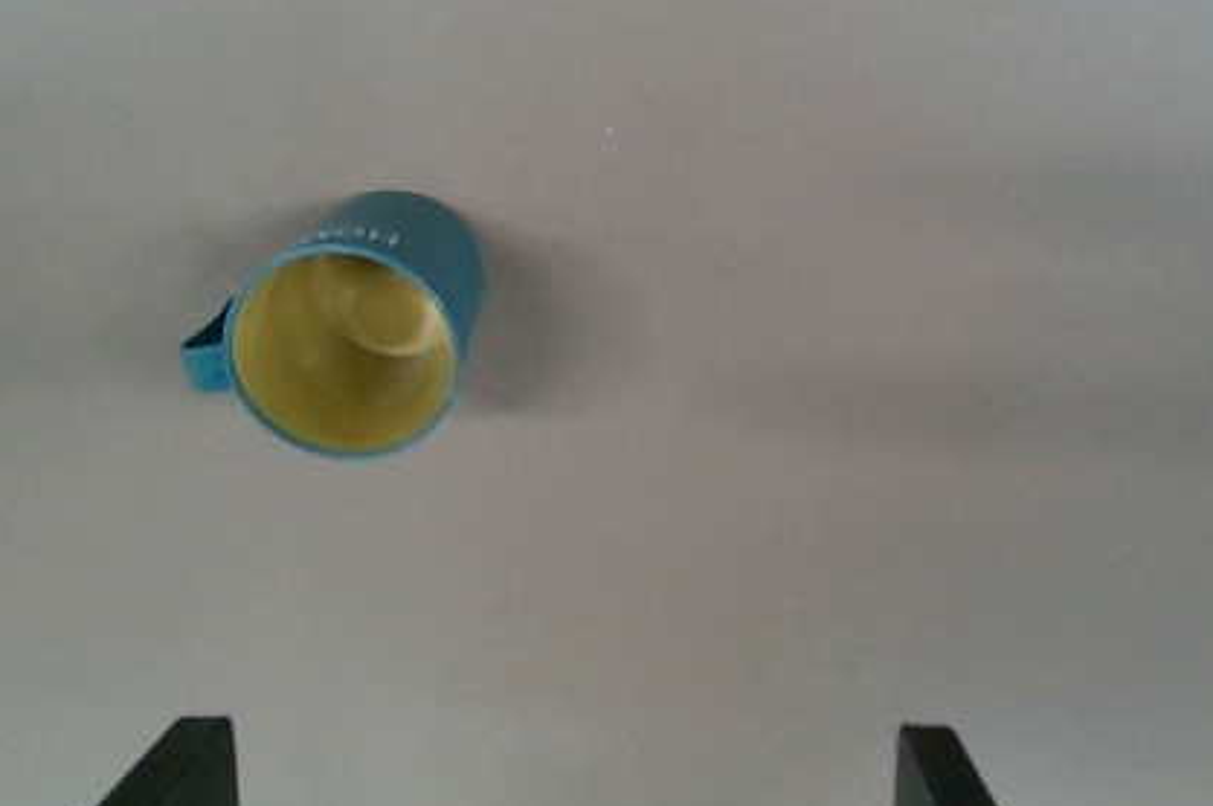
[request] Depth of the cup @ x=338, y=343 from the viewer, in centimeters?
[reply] ~48.4 cm
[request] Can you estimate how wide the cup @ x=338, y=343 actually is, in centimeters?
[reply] ~11.4 cm
